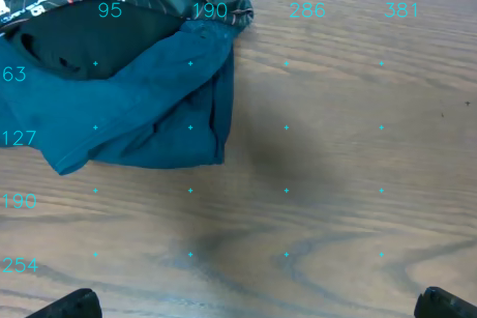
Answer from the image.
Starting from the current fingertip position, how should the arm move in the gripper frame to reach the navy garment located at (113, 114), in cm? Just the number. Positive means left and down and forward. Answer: [11.8, -0.6, 19.7]
